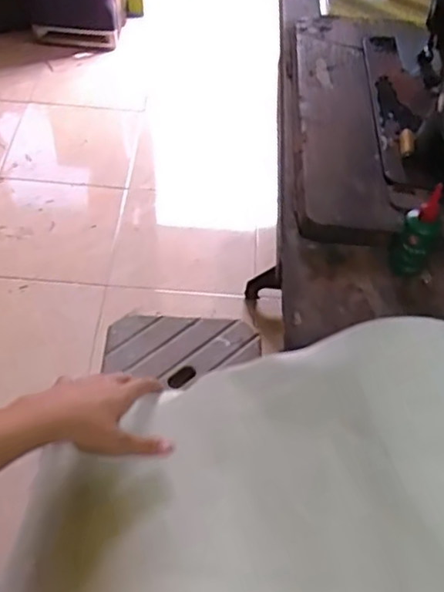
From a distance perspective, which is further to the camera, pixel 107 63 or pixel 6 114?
pixel 107 63

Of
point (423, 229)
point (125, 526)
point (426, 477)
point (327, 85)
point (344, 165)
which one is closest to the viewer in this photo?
point (426, 477)

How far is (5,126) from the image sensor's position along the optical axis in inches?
78.47

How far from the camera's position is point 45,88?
2210 millimetres

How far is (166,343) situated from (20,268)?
73.0cm

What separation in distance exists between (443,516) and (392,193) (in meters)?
0.454

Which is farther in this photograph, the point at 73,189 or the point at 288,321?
the point at 73,189

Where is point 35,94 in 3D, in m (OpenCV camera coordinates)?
(-0.648, -0.692, 2.198)

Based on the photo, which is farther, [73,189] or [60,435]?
[73,189]

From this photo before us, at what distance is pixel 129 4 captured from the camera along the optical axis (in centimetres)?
224.6

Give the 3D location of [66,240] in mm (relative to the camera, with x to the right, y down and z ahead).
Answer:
(-423, -148, 1699)

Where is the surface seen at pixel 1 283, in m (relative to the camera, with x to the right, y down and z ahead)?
(-0.566, -0.028, 1.589)

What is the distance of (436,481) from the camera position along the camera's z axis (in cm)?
46.6

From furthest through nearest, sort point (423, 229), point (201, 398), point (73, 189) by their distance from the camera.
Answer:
1. point (73, 189)
2. point (423, 229)
3. point (201, 398)

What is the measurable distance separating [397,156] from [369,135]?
47mm

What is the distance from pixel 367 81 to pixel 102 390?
63.4cm

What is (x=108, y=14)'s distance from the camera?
215.5 centimetres

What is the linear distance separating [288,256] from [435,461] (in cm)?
34.7

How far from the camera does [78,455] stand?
1.846 ft

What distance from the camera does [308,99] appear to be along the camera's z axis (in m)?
0.898

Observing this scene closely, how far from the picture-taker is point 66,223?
1750mm

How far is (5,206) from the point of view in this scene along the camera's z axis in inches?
70.21

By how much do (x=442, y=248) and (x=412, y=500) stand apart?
38.9cm
